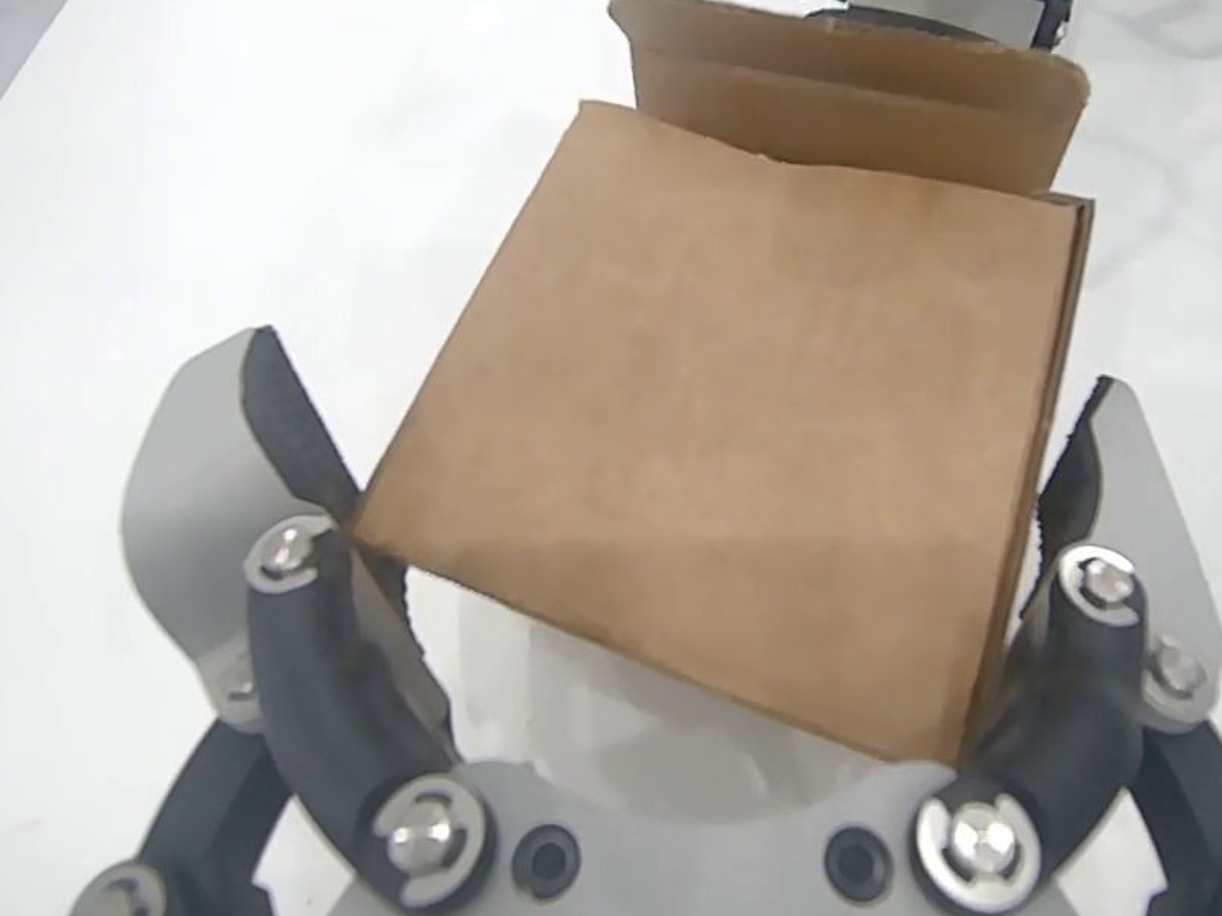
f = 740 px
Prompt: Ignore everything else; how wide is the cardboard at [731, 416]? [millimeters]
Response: 86

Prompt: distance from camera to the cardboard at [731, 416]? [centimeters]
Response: 10.0

